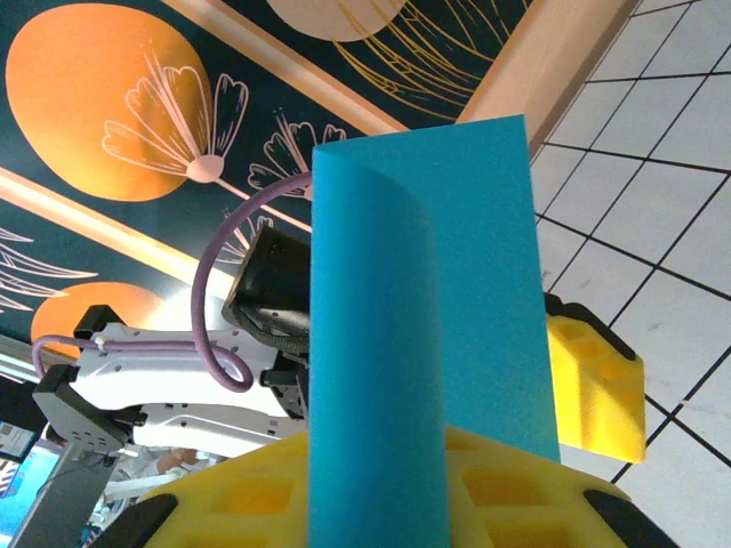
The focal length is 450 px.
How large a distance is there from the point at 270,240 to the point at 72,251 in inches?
23.34

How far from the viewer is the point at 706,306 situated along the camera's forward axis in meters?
0.361

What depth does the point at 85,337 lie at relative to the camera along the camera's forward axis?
392mm

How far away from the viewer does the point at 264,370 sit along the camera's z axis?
0.329 meters

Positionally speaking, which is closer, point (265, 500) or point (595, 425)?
point (265, 500)

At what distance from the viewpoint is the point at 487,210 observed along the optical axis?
0.135m

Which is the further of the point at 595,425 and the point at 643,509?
the point at 643,509

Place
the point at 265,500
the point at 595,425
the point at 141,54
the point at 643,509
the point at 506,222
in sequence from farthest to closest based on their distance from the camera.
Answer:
the point at 141,54 → the point at 643,509 → the point at 595,425 → the point at 506,222 → the point at 265,500

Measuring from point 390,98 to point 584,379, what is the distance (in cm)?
60.1

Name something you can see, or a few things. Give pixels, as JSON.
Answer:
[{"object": "curled sheet", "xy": [371, 344]}]

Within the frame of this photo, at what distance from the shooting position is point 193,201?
0.696m

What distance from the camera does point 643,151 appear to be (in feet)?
1.616

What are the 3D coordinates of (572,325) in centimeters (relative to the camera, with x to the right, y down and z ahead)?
(8.9, 2.0, 19.2)

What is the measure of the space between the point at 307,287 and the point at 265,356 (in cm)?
9.8

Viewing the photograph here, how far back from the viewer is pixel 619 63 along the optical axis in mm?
599

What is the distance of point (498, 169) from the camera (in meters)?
0.136

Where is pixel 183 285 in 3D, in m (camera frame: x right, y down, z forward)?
(-0.301, 0.012, 0.746)

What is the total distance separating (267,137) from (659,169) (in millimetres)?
509
